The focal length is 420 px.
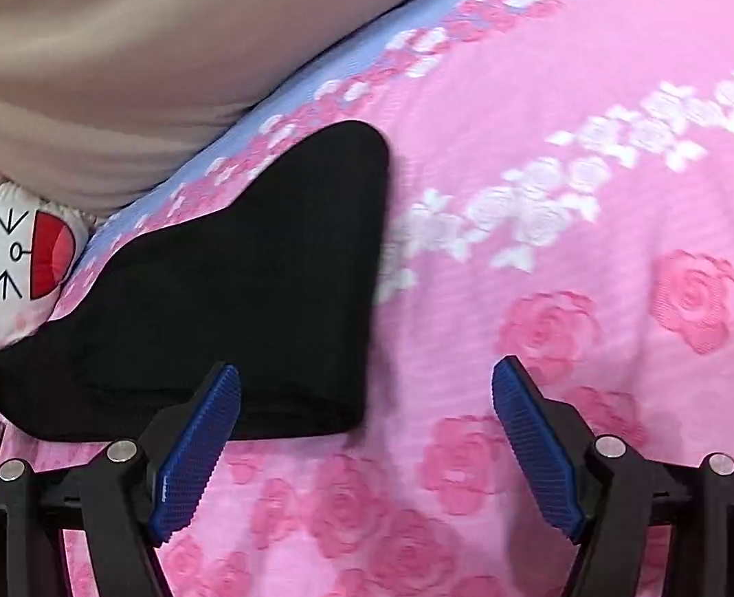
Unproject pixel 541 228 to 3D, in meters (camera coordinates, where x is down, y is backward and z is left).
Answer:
(-0.026, -0.152, -0.067)

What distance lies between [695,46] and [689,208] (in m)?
0.122

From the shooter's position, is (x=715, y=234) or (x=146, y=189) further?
(x=146, y=189)

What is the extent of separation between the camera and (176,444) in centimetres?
7.9

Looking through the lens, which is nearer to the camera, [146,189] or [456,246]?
[456,246]

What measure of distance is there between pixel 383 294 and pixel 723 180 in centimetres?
14.8

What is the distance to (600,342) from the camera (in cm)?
11.5

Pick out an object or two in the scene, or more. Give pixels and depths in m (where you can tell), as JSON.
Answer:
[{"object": "pink bed", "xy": [677, 230], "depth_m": 0.115}, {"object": "pants", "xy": [258, 299]}]

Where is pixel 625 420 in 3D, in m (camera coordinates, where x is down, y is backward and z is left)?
(0.035, -0.097, -0.069)

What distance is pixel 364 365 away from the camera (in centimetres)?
15.8

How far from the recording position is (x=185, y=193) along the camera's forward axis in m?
0.503

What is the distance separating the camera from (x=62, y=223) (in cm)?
68.0

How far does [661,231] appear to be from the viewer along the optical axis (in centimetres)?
11.9

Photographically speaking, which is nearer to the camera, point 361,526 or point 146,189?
point 361,526

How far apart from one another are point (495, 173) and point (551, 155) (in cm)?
2.8

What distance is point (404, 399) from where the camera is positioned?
0.146m

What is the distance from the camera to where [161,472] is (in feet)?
0.232
